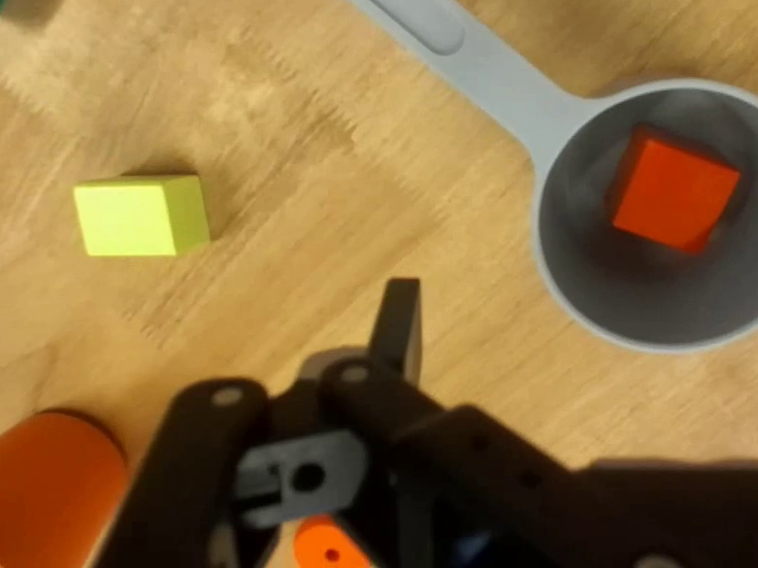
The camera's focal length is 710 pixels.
After rotating the image 360 degrees, does the handle appear to the left of the red block @ (674, 185)?
Options: yes | no
Answer:
yes
If rows were numbered upward starting from the bottom edge, which of the handle or the red block @ (674, 185) would be in a lower-numbered row?
Options: the red block | the handle
Answer:
the red block
If this camera image were flipped horizontally once, which side of the yellow cube @ (139, 212) would the handle be on: right or left?
Options: left | right
Answer:
left
Rotate the picture 270 degrees clockwise. Does the yellow cube @ (139, 212) end up above or below the red block @ (674, 185)?
Options: above | below
Answer:
below
With y growing downward, would a filter keeping objects whose y is greater than the y of the handle keep the yellow cube @ (139, 212)?
Options: no | yes
Answer:
yes
